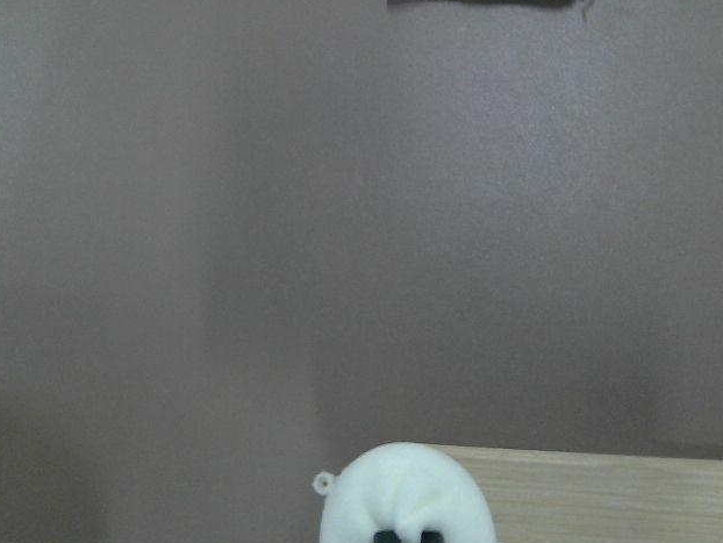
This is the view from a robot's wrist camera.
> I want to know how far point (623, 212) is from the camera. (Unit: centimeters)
27.2 cm
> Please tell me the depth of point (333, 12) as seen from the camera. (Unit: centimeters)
32.1 cm
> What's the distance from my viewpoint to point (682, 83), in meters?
0.281 m
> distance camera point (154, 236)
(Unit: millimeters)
306 mm
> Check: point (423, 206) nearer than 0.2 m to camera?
no
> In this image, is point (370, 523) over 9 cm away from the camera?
yes
